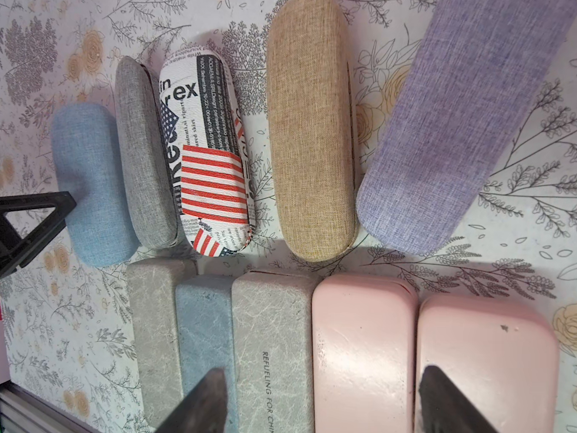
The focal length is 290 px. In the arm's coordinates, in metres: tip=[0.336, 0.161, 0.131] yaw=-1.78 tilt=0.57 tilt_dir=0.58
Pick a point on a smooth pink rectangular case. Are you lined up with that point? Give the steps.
Smooth pink rectangular case: at (365, 308)
Going straight down, the gripper lands at: (386, 300)
Gap right in the image ≈ -0.013 m
Gap up in the image ≈ -0.007 m
Image right, in the arm's axes = (cos(yaw), sin(yaw)) = (cos(-1.78), sin(-1.78)) = (-0.208, -0.978)
Image up, in the arm's axes = (-sin(yaw), cos(yaw)) = (0.978, -0.208)
Move = gap right * image right + gap up * image up = -0.013 * (-0.208, -0.978) + (-0.007) * (0.978, -0.208) = (-0.004, 0.014) m
Target = tip + move = (0.336, 0.161) + (-0.004, 0.014) = (0.332, 0.175) m
Length of the move = sqrt((-0.004)^2 + 0.014^2) = 0.015 m
Lined up (within 0.02 m)? 0.015 < 0.02, so yes
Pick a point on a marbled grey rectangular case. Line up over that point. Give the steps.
Marbled grey rectangular case: at (274, 293)
Going straight down, the gripper lands at: (386, 300)
Gap right in the image ≈ -0.080 m
Gap up in the image ≈ -0.004 m
Image right, in the arm's axes = (cos(yaw), sin(yaw)) = (cos(-1.78), sin(-1.78)) = (-0.208, -0.978)
Image up, in the arm's axes = (-sin(yaw), cos(yaw)) = (0.978, -0.208)
Move = gap right * image right + gap up * image up = -0.080 * (-0.208, -0.978) + (-0.004) * (0.978, -0.208) = (0.013, 0.079) m
Target = tip + move = (0.336, 0.161) + (0.013, 0.079) = (0.349, 0.240) m
Length of the move = sqrt(0.013^2 + 0.079^2) = 0.080 m
Already lined up (within 0.02 m)? 0.080 >= 0.02, so no
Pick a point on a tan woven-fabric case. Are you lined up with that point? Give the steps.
Tan woven-fabric case: at (308, 67)
Going straight down, the gripper lands at: (386, 300)
Gap right in the image ≈ -0.050 m
Gap up in the image ≈ 0.138 m
Image right, in the arm's axes = (cos(yaw), sin(yaw)) = (cos(-1.78), sin(-1.78)) = (-0.208, -0.978)
Image up, in the arm's axes = (-sin(yaw), cos(yaw)) = (0.978, -0.208)
Move = gap right * image right + gap up * image up = -0.050 * (-0.208, -0.978) + 0.138 * (0.978, -0.208) = (0.145, 0.020) m
Target = tip + move = (0.336, 0.161) + (0.145, 0.020) = (0.481, 0.181) m
Length of the move = sqrt(0.145^2 + 0.020^2) = 0.146 m
Lined up (within 0.02 m)? 0.146 >= 0.02, so no
